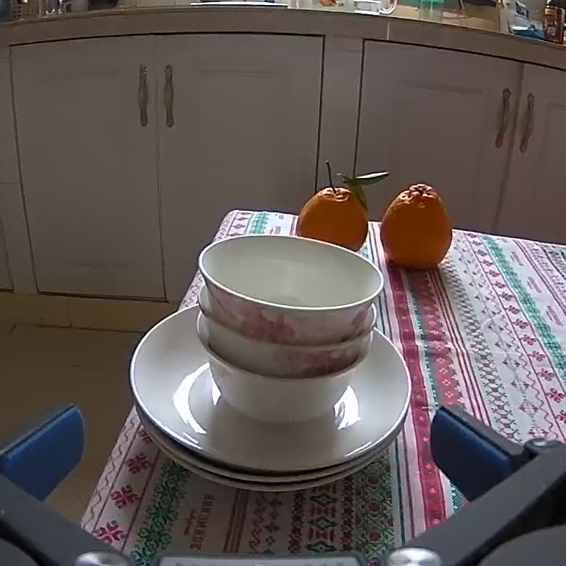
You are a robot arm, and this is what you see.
How broad is the orange at (416, 224)? 8.0 centimeters
Estimate the camera's range to the orange at (416, 224). 55.2 centimeters
